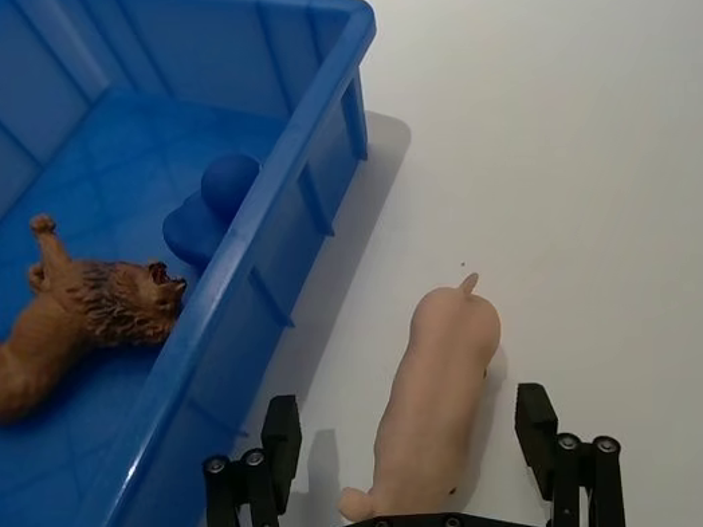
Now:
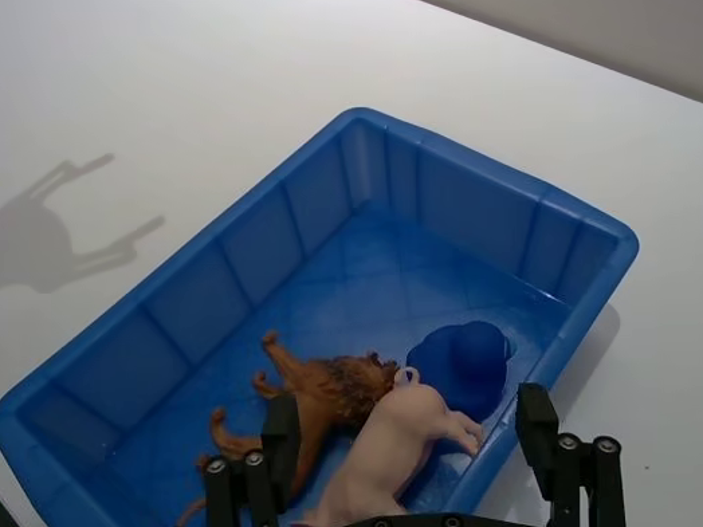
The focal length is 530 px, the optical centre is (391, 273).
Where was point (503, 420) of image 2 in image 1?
[232, 226]
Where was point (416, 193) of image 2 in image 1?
[145, 54]
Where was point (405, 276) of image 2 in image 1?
[164, 154]
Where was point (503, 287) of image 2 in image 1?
[277, 134]
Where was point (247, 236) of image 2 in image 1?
out of view
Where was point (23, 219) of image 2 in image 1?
out of view
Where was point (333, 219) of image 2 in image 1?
[61, 114]
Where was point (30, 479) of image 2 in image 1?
out of view
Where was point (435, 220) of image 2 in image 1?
[181, 83]
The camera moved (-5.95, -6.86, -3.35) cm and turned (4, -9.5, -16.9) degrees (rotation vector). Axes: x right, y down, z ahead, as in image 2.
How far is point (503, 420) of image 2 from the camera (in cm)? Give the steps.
In image 1: (232, 226)
Lens distortion: small
Corrected for the turn = (232, 226) rotated by (-4, 9.5, 16.9) degrees = (338, 234)
Parallax in y = 234 - 420 = -186 px
Pixels from centre = 234 - 273 = -39 px
Depth = (focal length * move down - pixels from centre * move ahead) / parallax = (530 * (-6.86) - (-39) * (-3.35)) / (-186) = (-3635.8 - 130.65) / (-186) = -3766.45 / (-186) = 20.2 cm
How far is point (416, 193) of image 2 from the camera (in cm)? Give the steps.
In image 1: (145, 54)
Lens distortion: small
Corrected for the turn = (145, 54) rotated by (-4, 9.5, 16.9) degrees = (311, 61)
Parallax in y = 61 - 193 = -132 px
Pixels from centre = 61 - 273 = -212 px
Depth = (focal length * move down - pixels from centre * move ahead) / parallax = (530 * (-6.86) - (-212) * (-3.35)) / (-132) = (-3635.8 - 710.2) / (-132) = -4346 / (-132) = 32.9 cm
